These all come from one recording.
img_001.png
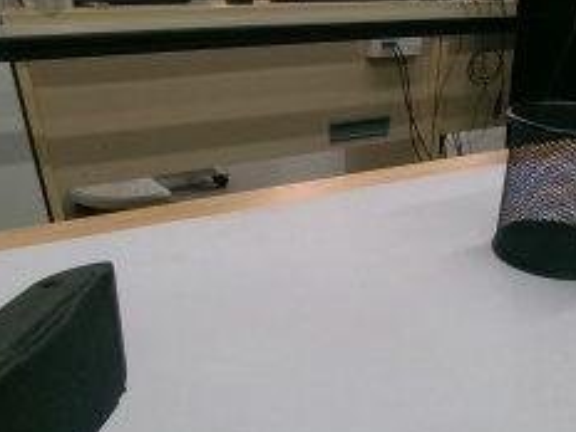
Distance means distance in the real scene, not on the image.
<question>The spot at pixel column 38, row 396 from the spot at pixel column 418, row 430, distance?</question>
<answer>0.19 m.</answer>
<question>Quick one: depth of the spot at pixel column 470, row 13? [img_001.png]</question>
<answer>1.59 m.</answer>
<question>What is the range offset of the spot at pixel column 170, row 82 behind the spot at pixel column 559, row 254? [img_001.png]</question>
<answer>1.09 m.</answer>
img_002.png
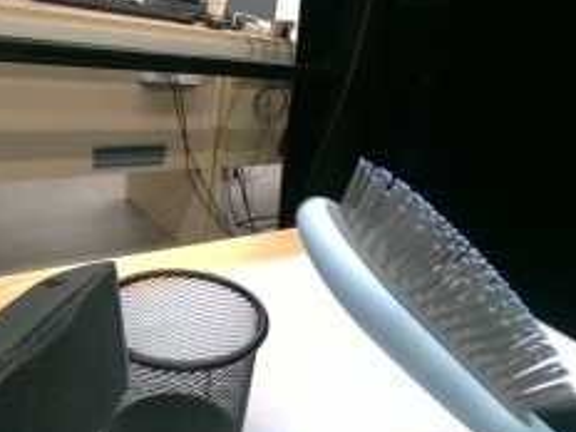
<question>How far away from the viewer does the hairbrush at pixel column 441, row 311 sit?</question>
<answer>0.17 m.</answer>
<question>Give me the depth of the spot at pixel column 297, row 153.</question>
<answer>1.52 m.</answer>
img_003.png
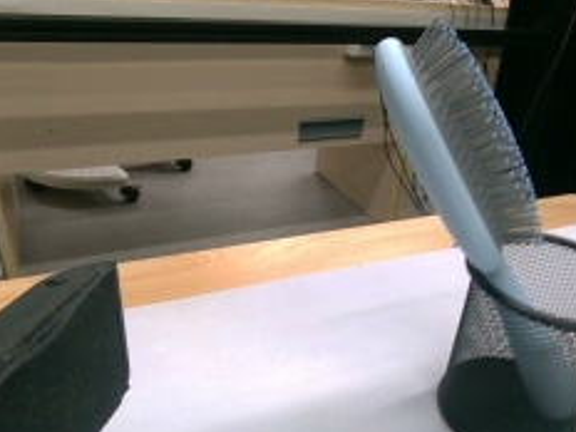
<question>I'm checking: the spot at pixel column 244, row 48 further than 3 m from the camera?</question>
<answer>No.</answer>
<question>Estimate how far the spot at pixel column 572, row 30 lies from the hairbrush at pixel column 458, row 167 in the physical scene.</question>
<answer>1.31 m.</answer>
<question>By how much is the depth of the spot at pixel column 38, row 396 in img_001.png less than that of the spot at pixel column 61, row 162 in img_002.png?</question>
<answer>1.40 m.</answer>
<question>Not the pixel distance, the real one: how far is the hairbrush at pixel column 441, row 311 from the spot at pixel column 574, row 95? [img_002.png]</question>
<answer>1.20 m.</answer>
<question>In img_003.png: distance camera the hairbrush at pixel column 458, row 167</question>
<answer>0.22 m.</answer>
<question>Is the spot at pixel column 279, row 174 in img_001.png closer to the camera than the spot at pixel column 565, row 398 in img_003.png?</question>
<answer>No.</answer>
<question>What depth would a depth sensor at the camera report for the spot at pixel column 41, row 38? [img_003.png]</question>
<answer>0.93 m.</answer>
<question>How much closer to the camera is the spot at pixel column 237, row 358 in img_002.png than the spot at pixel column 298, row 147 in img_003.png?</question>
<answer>1.35 m.</answer>
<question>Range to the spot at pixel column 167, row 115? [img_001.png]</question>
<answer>1.46 m.</answer>
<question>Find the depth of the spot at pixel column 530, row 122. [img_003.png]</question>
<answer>1.38 m.</answer>
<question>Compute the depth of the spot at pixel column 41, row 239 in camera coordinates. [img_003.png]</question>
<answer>1.66 m.</answer>
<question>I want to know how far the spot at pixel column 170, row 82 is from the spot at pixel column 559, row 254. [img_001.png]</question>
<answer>1.24 m.</answer>
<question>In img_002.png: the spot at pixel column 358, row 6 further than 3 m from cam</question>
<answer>No.</answer>
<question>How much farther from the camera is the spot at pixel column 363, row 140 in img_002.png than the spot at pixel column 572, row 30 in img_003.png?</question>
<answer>0.26 m.</answer>
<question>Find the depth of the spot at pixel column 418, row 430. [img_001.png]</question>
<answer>0.23 m.</answer>
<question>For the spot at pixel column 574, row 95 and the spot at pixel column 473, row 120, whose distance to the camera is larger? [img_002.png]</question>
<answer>The spot at pixel column 473, row 120.</answer>
